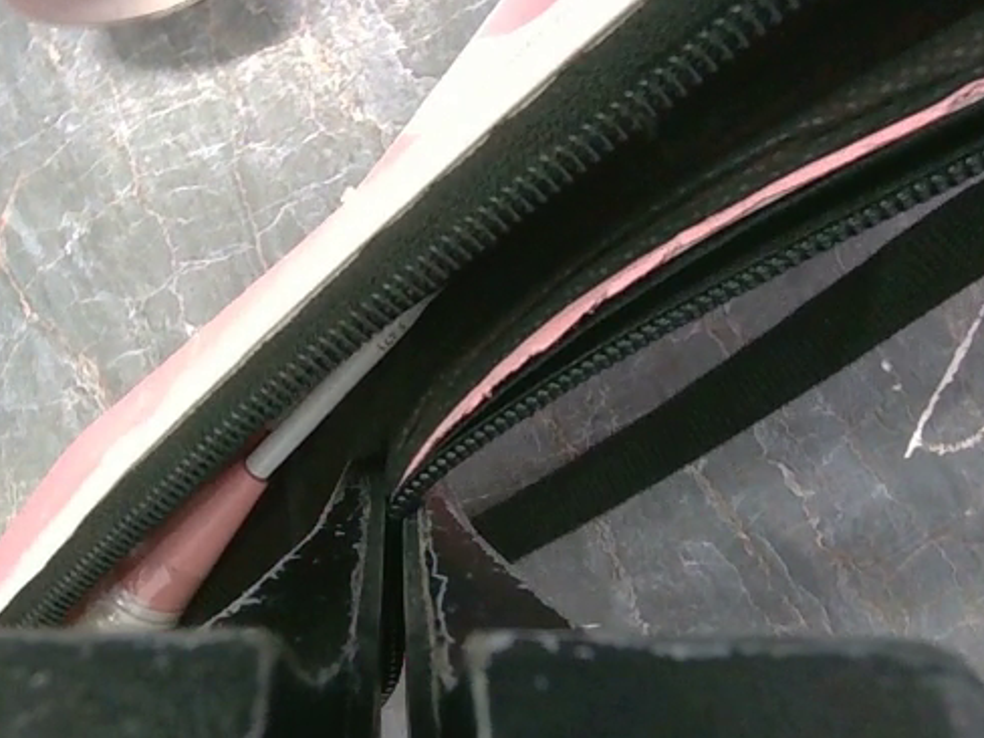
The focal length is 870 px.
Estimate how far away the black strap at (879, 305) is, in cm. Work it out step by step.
True size: about 2.2 cm
Endpoints: (857, 269), (895, 331)
Size in the image = sqrt((895 - 857)^2 + (331 - 269)^2) = 73 px
Distance from the camera = focal length * true size / size in the image = 870 * 2.2 / 73 = 26.2 cm
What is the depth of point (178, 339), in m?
0.290
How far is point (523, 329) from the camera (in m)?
0.103
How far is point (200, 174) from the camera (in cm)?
28.2
